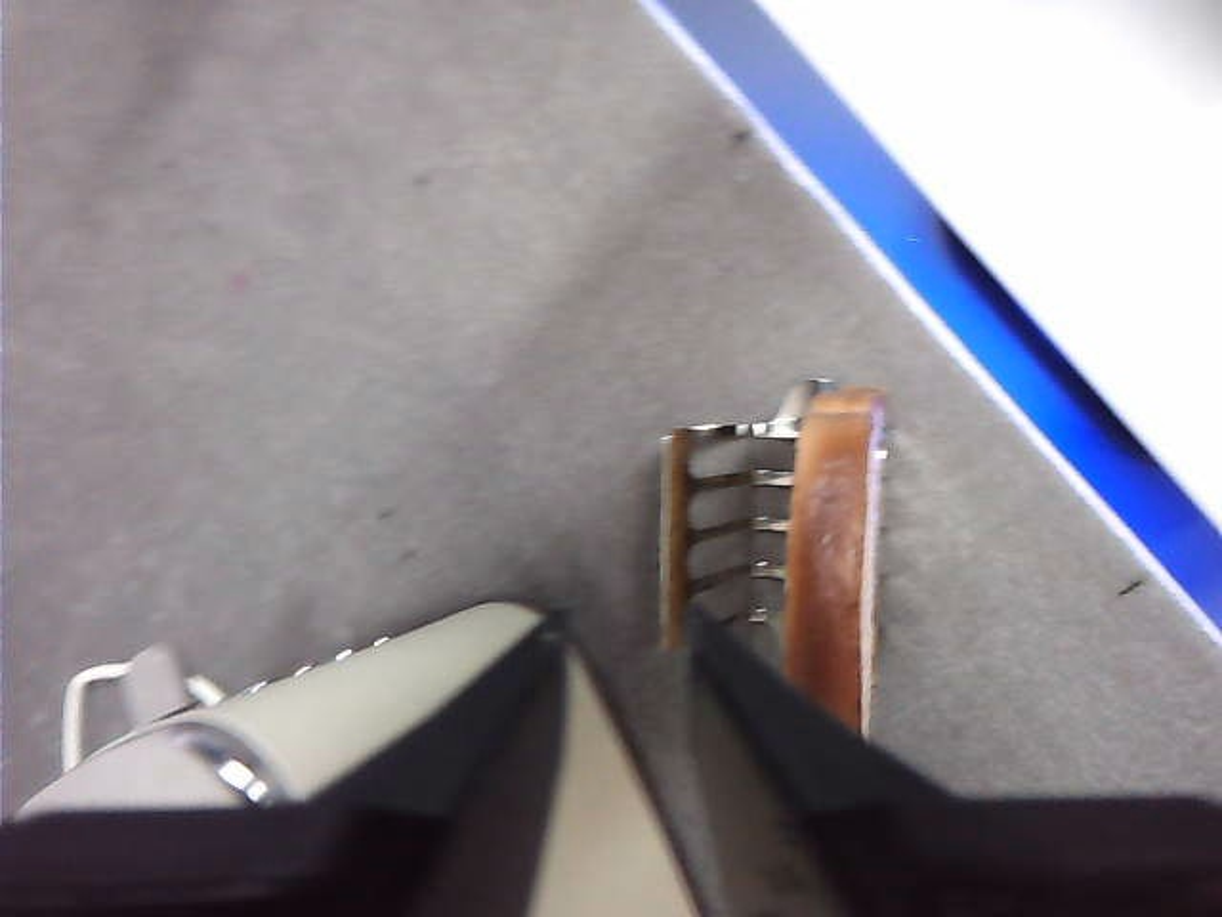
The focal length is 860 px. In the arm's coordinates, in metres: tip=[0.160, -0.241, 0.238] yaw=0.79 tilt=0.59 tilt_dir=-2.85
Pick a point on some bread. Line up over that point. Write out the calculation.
Bread: pixel (837, 554)
Where the gripper would land: (822, 559)
Error right in the image ≈ 0.003 m
Error up in the image ≈ 0.001 m
Image right, in the arm's axes = (cos(yaw), sin(yaw)) = (cos(0.79), sin(0.79)) = (0.704, 0.710)
Image up, in the arm's axes = (-sin(yaw), cos(yaw)) = (-0.710, 0.704)
Move = error right × image right + error up × image up = 0.003 × (0.704, 0.710) + 0.001 × (-0.710, 0.704) = (0.001, 0.003) m
Goal = tip + move = (0.160, -0.241) + (0.001, 0.003) = (0.161, -0.238) m
Distance to move = √(0.001² + 0.003²) = 0.003 m
Already lined up (within 0.02 m)? 0.003 < 0.02, so yes
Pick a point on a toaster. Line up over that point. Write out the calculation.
Toaster: pixel (363, 705)
Where the gripper would land: (822, 559)
Error right in the image ≈ -0.149 m
Error up in the image ≈ -0.062 m
Image right, in the arm's axes = (cos(yaw), sin(yaw)) = (cos(0.79), sin(0.79)) = (0.704, 0.710)
Image up, in the arm's axes = (-sin(yaw), cos(yaw)) = (-0.710, 0.704)
Move = error right × image right + error up × image up = -0.149 × (0.704, 0.710) + (-0.062) × (-0.710, 0.704) = (-0.061, -0.149) m
Goal = tip + move = (0.160, -0.241) + (-0.061, -0.149) = (0.099, -0.390) m
Distance to move = √((-0.061)² + (-0.149)²) = 0.161 m
Already lined up (within 0.02 m)? 0.161 ≥ 0.02, so no
